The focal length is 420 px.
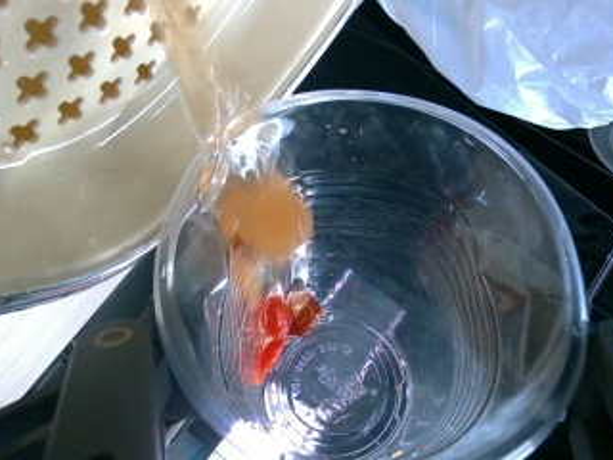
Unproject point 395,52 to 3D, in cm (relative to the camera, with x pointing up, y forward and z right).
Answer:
(61.6, 144.0, 31.0)

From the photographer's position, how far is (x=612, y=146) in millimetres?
266

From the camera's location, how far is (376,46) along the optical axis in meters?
1.514

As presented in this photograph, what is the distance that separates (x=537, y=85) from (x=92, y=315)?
0.472 meters

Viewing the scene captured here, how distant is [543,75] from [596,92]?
0.080ft

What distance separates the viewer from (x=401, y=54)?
4.661 ft

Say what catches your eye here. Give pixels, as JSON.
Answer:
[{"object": "cup", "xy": [374, 278]}, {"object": "colander", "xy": [48, 123]}]

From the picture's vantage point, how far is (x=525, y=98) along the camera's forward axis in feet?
0.688

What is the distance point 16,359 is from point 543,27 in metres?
0.471

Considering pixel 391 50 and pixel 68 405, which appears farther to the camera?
pixel 391 50

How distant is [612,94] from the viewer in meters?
0.184

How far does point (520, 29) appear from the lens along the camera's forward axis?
0.181m

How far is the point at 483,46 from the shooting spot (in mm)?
198

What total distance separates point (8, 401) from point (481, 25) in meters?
0.534

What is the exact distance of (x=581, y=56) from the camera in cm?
17.5

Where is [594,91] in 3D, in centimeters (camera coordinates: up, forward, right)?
(6.3, 18.7, 13.1)
